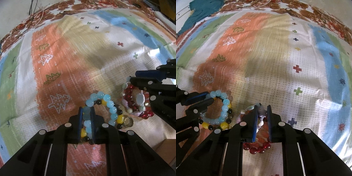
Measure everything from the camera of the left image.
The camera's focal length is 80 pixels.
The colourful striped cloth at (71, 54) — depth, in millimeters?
Along the camera's viewing axis, the colourful striped cloth at (71, 54) is 190 mm out.
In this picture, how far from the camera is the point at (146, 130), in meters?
The distance between the lens and the point at (146, 130) is 0.111 m.
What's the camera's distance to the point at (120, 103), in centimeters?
The camera sees the point at (120, 103) at a depth of 13.7 cm.
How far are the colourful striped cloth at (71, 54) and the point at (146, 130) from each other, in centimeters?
Going straight from the colourful striped cloth at (71, 54) to the point at (146, 130) covers 23.3 cm.
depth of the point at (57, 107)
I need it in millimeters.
The camera sees the point at (57, 107) at a depth of 137 mm.
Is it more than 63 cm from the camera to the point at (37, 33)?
no
